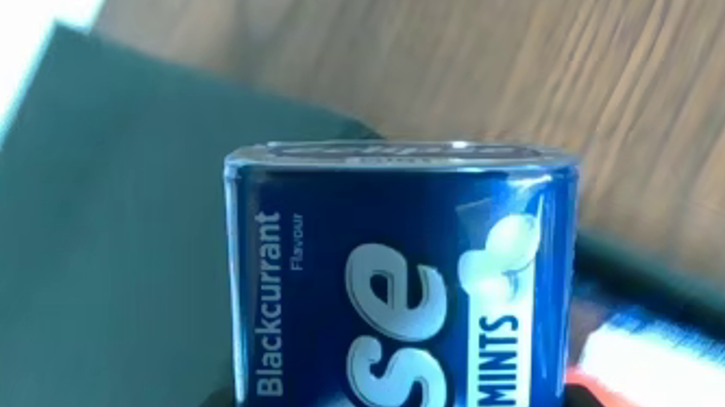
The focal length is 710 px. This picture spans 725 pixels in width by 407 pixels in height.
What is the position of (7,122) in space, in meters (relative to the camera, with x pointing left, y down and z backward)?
(0.187, -0.043, -0.378)

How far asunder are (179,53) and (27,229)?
0.113 metres

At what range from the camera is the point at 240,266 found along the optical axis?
0.258 ft

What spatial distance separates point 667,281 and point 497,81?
9.6 cm

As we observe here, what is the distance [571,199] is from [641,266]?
175mm

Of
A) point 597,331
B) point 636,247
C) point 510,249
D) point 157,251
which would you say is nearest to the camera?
point 510,249

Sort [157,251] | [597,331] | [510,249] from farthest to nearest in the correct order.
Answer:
[157,251] → [597,331] → [510,249]

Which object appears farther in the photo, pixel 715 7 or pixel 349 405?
pixel 715 7

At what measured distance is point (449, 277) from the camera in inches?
2.93

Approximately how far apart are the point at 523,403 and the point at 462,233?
2.0 cm

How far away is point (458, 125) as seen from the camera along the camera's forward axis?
0.897ft

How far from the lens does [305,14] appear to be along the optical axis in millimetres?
315

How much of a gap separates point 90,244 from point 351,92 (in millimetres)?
131

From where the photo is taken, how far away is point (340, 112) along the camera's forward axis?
29.6 cm

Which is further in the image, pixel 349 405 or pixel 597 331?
pixel 597 331

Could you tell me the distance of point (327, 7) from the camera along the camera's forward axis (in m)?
0.310

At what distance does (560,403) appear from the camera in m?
0.080

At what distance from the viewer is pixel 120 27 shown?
361 mm

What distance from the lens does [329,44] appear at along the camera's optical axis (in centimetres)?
30.6

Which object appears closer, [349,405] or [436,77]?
[349,405]

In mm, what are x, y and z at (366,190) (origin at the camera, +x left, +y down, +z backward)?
(-1, -1, -74)

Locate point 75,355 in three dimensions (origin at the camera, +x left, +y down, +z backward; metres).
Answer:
(0.112, 0.060, -0.284)
